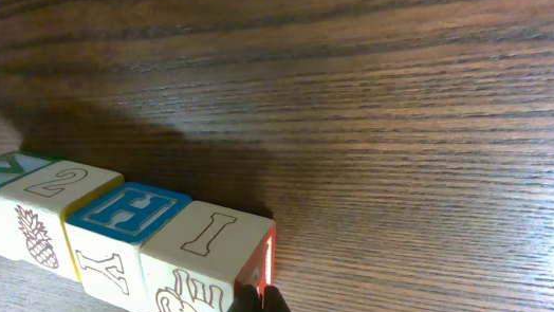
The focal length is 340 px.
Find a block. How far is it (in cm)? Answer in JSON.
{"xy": [113, 225], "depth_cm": 10.5}
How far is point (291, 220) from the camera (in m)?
0.111
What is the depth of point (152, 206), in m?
0.116
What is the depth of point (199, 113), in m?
0.108
